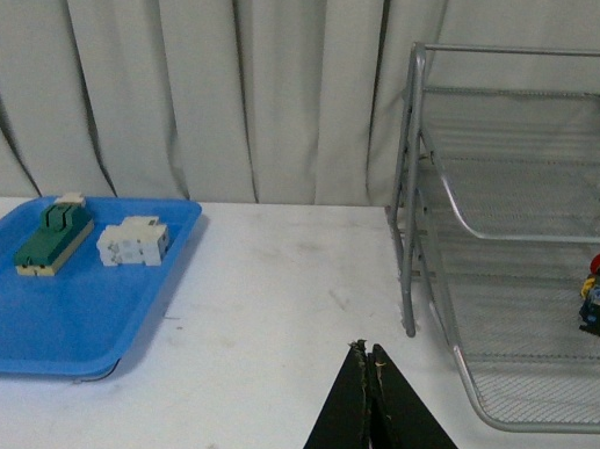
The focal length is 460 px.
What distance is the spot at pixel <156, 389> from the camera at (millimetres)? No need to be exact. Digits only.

417

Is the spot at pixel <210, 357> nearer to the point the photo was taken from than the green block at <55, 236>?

yes

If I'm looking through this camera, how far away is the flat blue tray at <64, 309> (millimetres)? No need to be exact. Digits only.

516

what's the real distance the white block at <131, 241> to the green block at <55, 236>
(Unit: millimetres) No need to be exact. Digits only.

112

